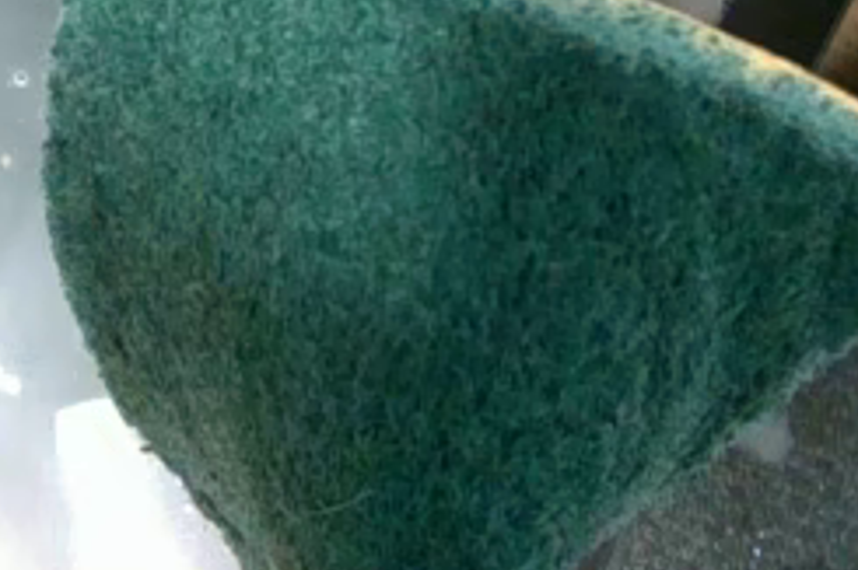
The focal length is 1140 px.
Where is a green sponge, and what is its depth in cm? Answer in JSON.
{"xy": [485, 229], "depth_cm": 7.0}
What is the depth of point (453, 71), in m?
0.069
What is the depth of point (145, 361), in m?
0.080
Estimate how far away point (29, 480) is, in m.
0.236
